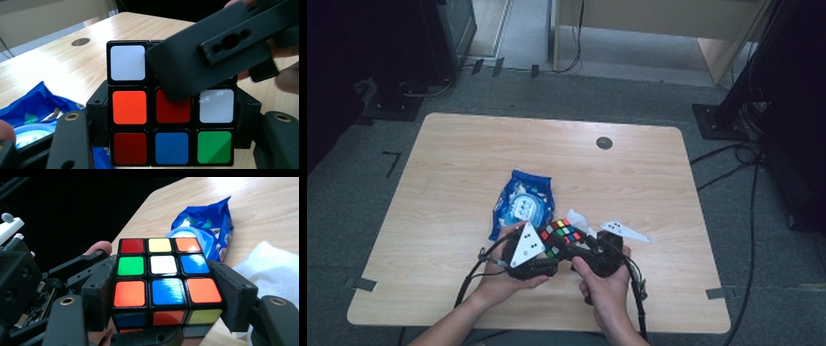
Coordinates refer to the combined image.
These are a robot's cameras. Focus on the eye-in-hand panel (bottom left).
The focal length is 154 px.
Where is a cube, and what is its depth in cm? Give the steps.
Location: (162, 271)
Edges: (115, 287), (217, 287)
Apparent span = 217 - 115 = 102 px
Actual span ≈ 5.6 cm
Depth = focal length × actual span / apparent span = 154 × 5.6 / 102 = 8.5 cm
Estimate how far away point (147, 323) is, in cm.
8.2
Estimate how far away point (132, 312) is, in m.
0.075
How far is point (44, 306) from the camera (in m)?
0.108
